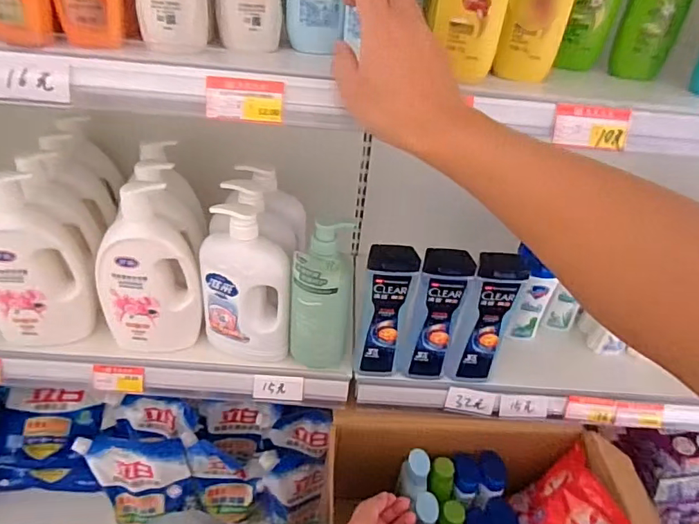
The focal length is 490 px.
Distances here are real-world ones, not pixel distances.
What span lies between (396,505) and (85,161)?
2.119 ft

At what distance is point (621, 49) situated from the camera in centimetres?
53.3

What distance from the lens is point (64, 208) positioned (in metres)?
0.672

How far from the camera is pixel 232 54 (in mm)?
486

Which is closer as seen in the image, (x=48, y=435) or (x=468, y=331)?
(x=468, y=331)

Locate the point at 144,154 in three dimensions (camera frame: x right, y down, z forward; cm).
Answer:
(-29.3, -15.4, 70.3)

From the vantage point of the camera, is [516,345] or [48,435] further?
[48,435]

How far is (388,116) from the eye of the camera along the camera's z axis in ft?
1.130

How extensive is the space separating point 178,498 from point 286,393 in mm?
403

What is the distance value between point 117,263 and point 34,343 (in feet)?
0.641

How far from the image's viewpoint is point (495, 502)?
26.39 inches

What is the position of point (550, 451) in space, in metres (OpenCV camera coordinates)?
(0.293, 0.277, 0.720)

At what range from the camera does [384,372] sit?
0.715m

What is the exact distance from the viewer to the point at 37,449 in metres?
0.995

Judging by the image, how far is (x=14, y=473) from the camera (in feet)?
3.204

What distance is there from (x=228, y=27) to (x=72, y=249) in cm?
38.0

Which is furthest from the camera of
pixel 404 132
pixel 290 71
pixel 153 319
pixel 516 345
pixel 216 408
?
pixel 216 408

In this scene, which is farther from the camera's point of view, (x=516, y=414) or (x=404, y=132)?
(x=516, y=414)

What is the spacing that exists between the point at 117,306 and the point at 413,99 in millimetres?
517

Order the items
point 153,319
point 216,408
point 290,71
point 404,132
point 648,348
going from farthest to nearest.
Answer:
point 216,408 > point 153,319 > point 290,71 > point 404,132 > point 648,348

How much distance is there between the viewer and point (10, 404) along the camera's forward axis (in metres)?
1.040

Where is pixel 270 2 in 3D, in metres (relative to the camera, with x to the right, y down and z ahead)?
(-0.076, -0.250, 0.474)

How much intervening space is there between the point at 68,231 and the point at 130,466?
0.464 metres
